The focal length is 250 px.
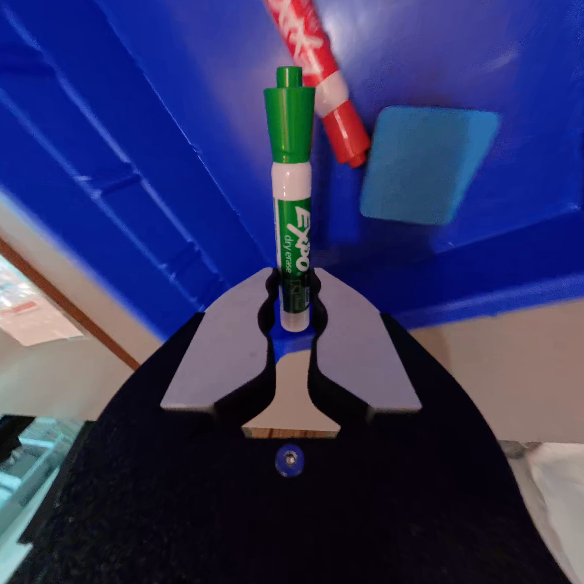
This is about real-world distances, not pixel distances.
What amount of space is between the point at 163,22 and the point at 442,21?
0.432 feet

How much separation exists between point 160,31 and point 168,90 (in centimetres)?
2.3

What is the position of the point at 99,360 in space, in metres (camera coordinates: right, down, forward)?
(-0.301, 0.107, 0.383)

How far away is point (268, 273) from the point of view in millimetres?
118

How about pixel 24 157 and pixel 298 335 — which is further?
pixel 298 335

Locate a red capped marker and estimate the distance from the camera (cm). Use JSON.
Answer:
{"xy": [335, 107], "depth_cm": 11.7}

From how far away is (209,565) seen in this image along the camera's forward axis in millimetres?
37

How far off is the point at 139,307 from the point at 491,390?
29.7 centimetres

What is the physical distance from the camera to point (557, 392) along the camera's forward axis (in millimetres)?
214

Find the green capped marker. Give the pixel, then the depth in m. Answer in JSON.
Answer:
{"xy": [291, 177], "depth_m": 0.097}

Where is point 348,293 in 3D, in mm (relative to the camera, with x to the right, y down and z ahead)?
(24, 1, 105)

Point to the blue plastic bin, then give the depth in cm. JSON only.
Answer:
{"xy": [132, 152], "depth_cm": 12.4}

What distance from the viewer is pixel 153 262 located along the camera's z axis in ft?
0.404

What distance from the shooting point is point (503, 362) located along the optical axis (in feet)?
0.683

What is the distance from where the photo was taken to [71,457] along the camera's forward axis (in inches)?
36.94

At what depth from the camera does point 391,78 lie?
118 millimetres

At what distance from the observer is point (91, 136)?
111 mm

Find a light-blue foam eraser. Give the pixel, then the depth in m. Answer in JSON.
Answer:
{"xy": [423, 164], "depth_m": 0.118}

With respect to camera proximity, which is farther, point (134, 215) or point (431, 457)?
point (134, 215)

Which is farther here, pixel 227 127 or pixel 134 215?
pixel 227 127

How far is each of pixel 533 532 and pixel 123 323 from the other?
0.372 meters
